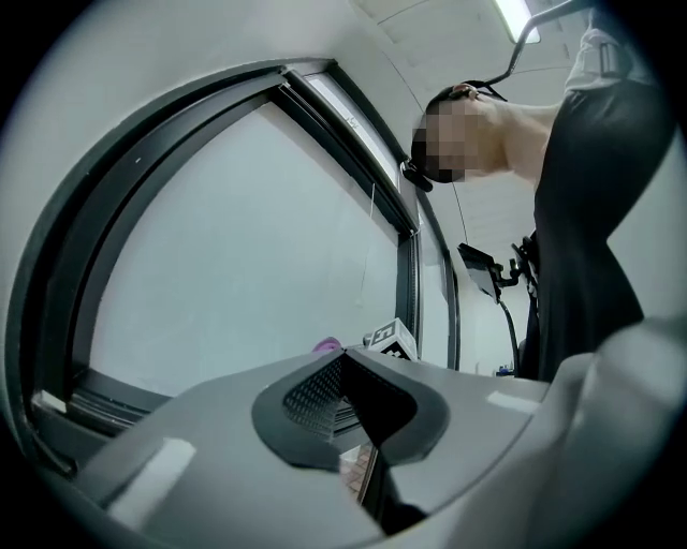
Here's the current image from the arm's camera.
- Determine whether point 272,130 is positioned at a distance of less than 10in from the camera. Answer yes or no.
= no
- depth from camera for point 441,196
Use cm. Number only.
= 143.7
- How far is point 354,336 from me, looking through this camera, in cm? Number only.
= 46.5
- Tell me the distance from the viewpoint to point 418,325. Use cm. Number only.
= 62.7
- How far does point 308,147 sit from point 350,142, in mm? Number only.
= 129
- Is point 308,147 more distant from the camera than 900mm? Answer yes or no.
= no
